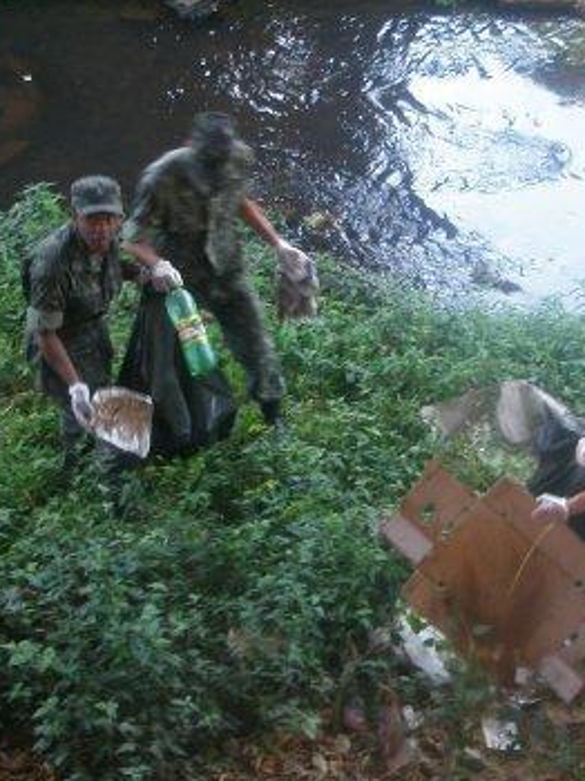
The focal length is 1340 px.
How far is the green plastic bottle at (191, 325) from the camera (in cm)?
579.7
